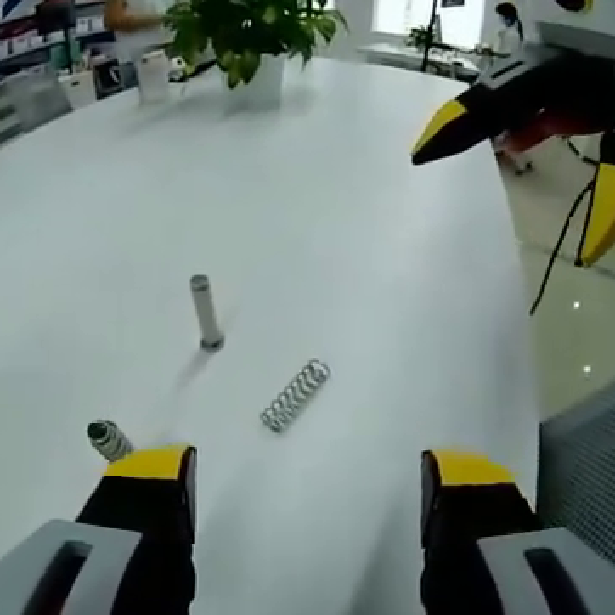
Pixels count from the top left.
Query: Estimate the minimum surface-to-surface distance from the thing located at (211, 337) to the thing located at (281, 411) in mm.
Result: Approximately 57 millimeters.
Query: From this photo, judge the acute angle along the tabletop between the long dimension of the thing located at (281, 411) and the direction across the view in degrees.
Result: Approximately 53 deg.
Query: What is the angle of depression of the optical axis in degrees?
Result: Approximately 45 deg.
